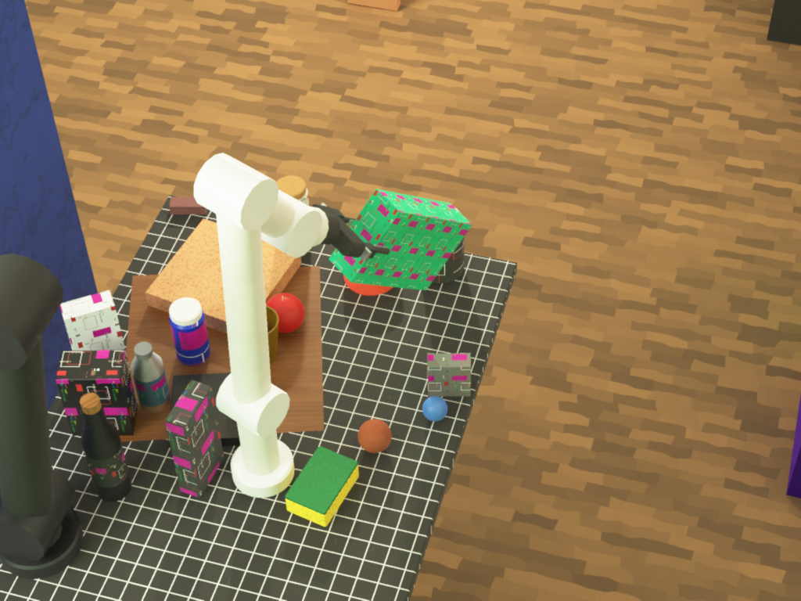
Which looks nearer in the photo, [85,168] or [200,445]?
[200,445]

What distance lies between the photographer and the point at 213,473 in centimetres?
249.9

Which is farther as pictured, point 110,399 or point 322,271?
point 322,271

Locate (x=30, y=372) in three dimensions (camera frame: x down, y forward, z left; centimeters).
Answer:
(9.6, 202.2, 49.8)

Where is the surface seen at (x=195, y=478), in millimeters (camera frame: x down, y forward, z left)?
(288, 2431, 331)

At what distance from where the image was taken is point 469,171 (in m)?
3.903

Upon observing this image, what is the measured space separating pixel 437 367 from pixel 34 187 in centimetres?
89.9

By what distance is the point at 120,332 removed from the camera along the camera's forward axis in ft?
8.464

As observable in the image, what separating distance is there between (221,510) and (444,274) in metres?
0.620

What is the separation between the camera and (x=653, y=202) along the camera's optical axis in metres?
3.814

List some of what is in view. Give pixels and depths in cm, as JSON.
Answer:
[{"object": "ball", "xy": [375, 436], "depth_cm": 248.7}]

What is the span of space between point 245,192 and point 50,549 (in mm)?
737

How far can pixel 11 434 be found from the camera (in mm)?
2117

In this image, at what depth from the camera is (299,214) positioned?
7.250 feet

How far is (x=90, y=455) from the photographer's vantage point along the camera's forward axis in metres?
2.380

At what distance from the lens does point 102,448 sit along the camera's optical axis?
236.6 cm

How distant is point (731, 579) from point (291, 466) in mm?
1089

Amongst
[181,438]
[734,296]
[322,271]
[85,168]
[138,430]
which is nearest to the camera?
[181,438]
